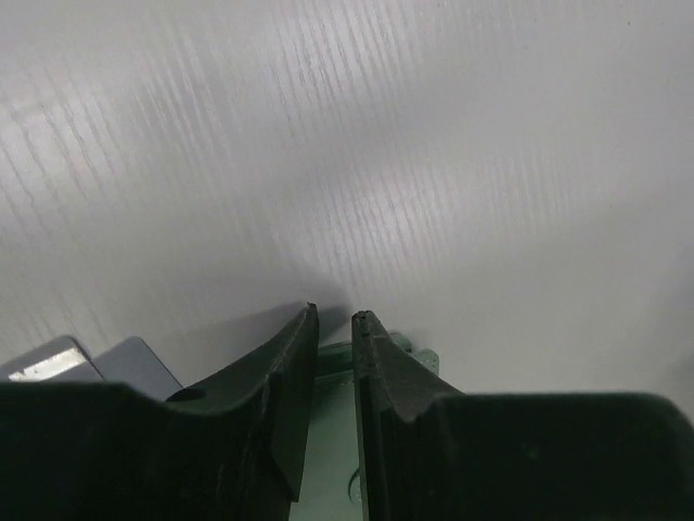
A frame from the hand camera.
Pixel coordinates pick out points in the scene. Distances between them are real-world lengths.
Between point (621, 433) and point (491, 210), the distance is 14.3 centimeters.
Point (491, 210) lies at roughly 16.7 centimeters from the camera.
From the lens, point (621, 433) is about 3.2 centimeters away.
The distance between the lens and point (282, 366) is 9.6 centimeters.
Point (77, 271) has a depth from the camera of 12.2 centimeters.
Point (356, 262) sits 15.3 centimeters from the camera.
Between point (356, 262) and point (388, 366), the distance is 6.5 centimeters.
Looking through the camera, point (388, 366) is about 9.2 centimeters away.
